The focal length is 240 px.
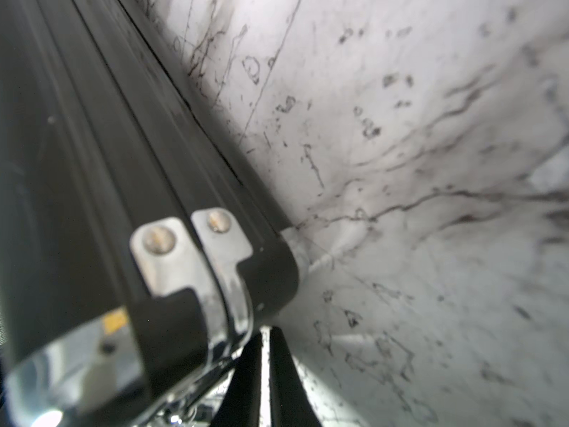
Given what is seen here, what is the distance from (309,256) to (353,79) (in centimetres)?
5.1

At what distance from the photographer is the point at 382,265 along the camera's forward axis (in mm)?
68

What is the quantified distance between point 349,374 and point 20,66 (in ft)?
0.414

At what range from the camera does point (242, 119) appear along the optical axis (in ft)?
0.294

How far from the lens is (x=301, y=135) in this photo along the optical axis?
2.96 inches

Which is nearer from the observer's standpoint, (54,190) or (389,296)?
(54,190)

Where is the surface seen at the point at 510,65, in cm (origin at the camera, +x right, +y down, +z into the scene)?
(4.1, -2.5, 4.6)

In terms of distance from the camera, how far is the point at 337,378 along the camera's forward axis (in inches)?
3.40

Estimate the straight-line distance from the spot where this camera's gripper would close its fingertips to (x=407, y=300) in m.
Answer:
0.056

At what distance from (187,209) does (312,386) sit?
2.17 inches

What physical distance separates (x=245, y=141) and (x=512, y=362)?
0.091 m

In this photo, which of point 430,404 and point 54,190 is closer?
point 54,190

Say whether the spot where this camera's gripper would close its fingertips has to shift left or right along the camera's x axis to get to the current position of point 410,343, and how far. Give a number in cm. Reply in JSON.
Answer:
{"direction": "right", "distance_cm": 4.0}

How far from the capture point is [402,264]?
0.212 ft

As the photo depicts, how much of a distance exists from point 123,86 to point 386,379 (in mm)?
112

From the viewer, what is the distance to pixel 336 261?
0.077m

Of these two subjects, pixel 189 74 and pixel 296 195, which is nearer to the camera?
pixel 296 195

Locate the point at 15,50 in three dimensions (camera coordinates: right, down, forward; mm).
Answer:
(-72, -41, 58)

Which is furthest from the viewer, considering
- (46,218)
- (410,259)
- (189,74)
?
(189,74)

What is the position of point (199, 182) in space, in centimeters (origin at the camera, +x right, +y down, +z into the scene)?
(-2.2, -0.8, 6.0)

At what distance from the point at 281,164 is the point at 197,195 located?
0.112 ft

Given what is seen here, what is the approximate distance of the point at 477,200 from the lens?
53mm

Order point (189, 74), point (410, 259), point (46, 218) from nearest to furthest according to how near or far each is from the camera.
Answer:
point (46, 218) < point (410, 259) < point (189, 74)

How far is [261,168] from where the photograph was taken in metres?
0.088

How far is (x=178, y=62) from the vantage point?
0.104 m

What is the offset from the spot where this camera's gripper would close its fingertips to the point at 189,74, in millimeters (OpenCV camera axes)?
(-37, -107, 8)
